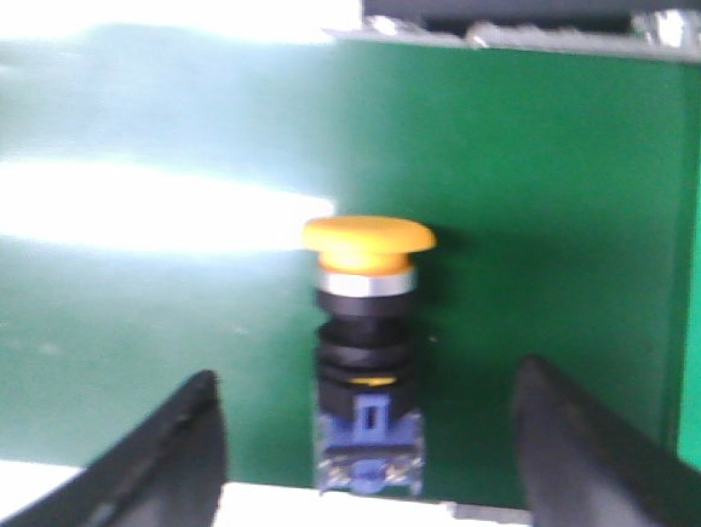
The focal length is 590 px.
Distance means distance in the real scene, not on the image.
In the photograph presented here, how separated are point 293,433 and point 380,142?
0.101 meters

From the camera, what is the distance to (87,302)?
7.86 inches

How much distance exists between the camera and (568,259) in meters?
0.198

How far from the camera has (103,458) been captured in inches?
3.23

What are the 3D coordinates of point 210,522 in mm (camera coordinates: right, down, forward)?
(-24, 44, 103)

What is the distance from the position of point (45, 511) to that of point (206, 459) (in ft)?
0.103

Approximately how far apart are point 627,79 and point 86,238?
0.185 metres

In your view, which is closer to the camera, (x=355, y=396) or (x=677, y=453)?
(x=355, y=396)

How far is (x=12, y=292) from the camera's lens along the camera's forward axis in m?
0.200

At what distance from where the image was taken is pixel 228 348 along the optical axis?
201 millimetres

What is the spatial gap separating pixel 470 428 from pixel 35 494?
5.83 inches

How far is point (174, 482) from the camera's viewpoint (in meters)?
0.087

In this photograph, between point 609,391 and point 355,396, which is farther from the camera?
point 609,391

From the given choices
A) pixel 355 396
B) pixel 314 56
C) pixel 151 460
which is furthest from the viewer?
pixel 314 56

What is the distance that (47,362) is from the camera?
0.660 ft

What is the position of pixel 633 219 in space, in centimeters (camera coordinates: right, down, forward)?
(9.4, -1.4, 19.7)

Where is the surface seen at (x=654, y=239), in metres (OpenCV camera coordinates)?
(0.101, -0.008, 0.197)

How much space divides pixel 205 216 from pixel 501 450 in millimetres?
126

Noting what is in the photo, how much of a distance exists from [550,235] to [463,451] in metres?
0.078

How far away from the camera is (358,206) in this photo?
19.7 centimetres

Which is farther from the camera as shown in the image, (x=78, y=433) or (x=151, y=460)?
(x=78, y=433)

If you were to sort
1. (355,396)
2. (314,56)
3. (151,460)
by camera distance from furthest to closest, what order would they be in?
(314,56) → (355,396) → (151,460)

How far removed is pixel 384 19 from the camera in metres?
0.202
